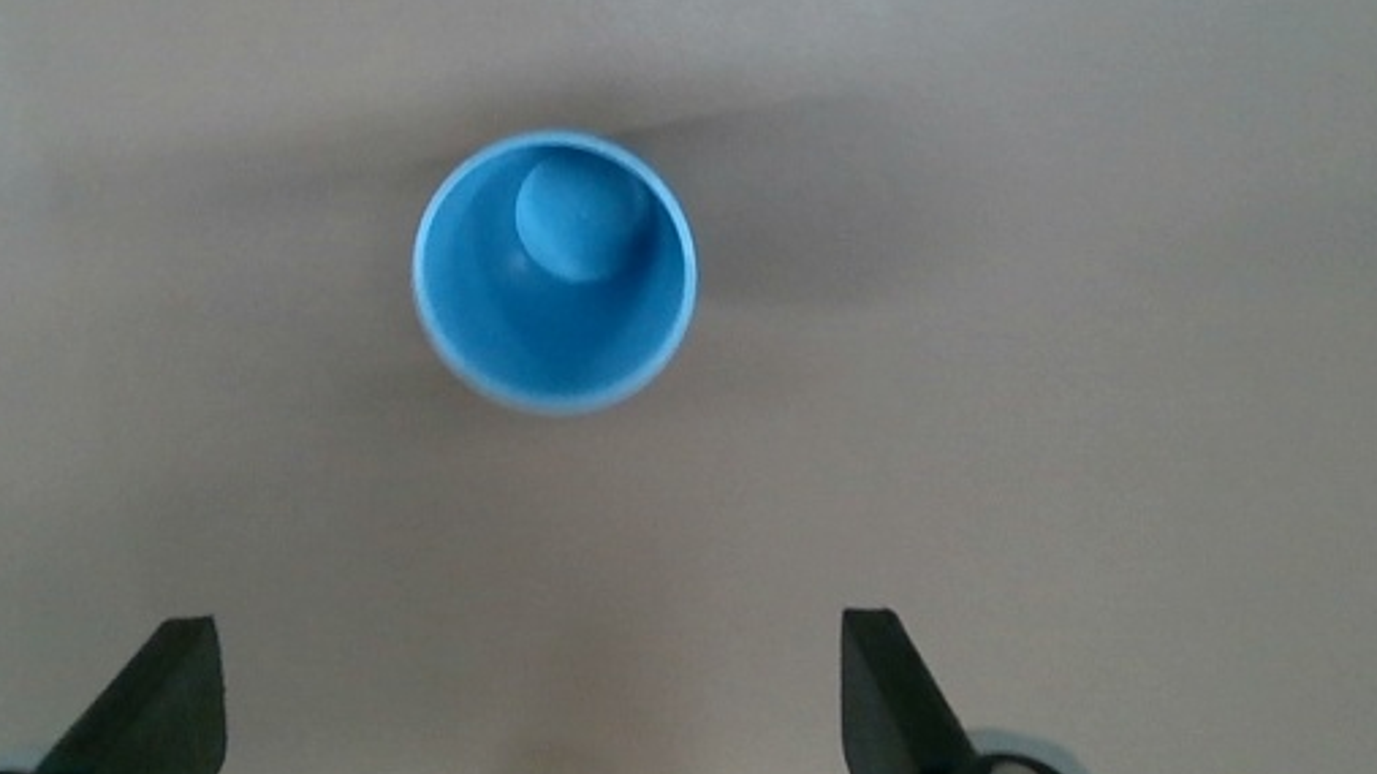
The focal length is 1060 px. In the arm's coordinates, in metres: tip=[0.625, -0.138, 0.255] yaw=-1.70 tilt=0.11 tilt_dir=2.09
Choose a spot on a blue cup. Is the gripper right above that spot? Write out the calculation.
Blue cup: pixel (555, 259)
Spot straight below the gripper: (618, 305)
Gap right in the image ≈ -0.027 m
Gap up in the image ≈ 0.009 m
Image right, in the arm's axes = (cos(yaw), sin(yaw)) = (cos(-1.70), sin(-1.70)) = (-0.129, -0.992)
Image up, in the arm's axes = (-sin(yaw), cos(yaw)) = (0.992, -0.129)
Move = gap right · image right + gap up · image up = -0.027 · (-0.129, -0.992) + 0.009 · (0.992, -0.129) = (0.012, 0.026) m
New position = tip + move = (0.625, -0.138) + (0.012, 0.026) = (0.637, -0.112) m
Distance to move = √(0.012² + 0.026²) = 0.029 m
Lined up (within 0.02 m)? 0.029 ≥ 0.02, so no
